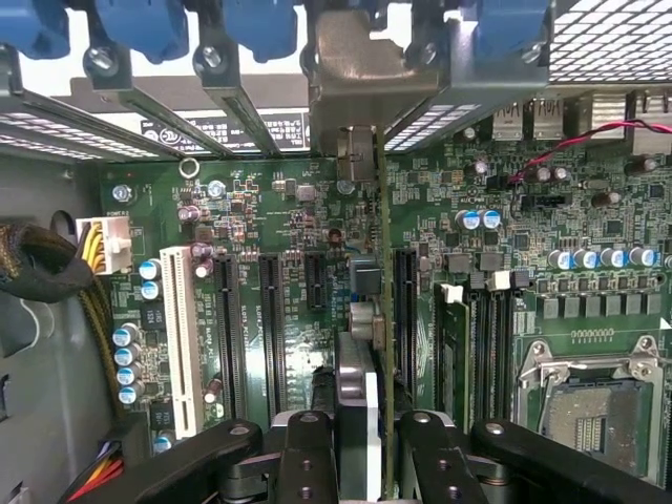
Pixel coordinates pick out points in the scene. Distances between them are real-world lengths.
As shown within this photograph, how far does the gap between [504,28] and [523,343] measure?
0.168 meters

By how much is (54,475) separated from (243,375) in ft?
0.261

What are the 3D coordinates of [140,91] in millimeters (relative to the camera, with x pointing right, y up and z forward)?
(-39, 33, 83)

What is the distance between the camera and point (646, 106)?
0.530 feet

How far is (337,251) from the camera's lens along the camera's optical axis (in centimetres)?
19.1

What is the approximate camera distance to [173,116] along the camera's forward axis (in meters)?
0.104

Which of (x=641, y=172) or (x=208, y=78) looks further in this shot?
(x=641, y=172)

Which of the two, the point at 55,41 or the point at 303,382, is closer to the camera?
the point at 55,41

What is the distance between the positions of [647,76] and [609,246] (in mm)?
81

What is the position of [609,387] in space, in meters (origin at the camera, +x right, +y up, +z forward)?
(0.137, -0.066, 0.204)

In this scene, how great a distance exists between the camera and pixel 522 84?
0.081 m

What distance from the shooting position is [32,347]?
147 millimetres

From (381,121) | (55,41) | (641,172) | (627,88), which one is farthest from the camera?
(641,172)

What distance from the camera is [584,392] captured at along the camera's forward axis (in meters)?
0.204

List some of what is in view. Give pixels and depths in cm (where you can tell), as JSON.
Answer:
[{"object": "gpu", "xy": [361, 315]}, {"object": "blue clips", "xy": [264, 26], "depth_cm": 6.8}, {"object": "silver metal bracket", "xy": [357, 63], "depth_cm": 8.0}, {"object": "green motherboard", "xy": [524, 274], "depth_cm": 17.8}]

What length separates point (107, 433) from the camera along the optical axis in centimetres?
18.7

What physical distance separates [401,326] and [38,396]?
0.482ft

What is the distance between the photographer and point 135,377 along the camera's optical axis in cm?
18.7
